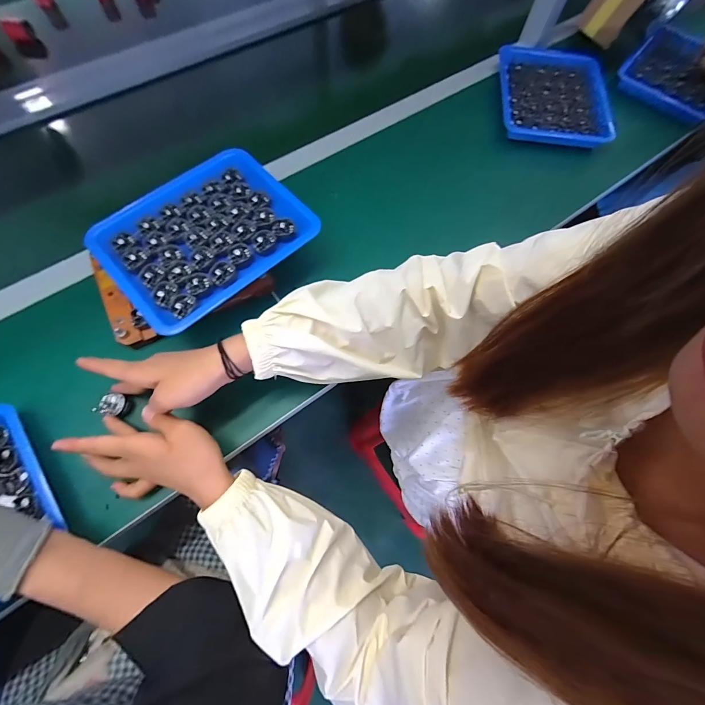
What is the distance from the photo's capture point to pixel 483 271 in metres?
0.289

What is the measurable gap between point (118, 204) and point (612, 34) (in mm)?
952

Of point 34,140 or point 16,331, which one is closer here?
point 16,331

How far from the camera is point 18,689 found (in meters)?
0.403

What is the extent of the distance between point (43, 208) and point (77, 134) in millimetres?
148

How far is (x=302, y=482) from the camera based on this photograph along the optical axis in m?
0.958

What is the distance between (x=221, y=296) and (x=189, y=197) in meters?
0.143

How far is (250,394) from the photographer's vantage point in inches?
14.84

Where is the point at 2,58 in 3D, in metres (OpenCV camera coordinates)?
(-0.623, -0.523, 0.590)

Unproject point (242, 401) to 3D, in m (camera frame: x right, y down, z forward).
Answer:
(-0.124, 0.056, 0.376)

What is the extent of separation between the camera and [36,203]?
60.0 centimetres

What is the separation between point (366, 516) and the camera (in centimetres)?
95.6

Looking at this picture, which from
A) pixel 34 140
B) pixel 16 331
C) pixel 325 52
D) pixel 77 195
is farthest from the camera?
pixel 325 52

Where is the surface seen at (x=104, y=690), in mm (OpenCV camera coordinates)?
(-241, 328, 322)

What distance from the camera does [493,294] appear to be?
0.935ft

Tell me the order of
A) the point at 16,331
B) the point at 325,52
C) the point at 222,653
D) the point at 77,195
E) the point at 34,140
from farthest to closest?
the point at 325,52
the point at 77,195
the point at 34,140
the point at 16,331
the point at 222,653

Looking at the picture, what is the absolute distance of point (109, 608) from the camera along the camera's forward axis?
0.266 m

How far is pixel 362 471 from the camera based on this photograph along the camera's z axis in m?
0.998

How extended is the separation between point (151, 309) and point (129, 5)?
776 mm

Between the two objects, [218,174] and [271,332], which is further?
[218,174]

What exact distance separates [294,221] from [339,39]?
795 millimetres

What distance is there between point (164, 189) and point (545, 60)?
700 millimetres

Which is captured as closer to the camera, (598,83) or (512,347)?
(512,347)
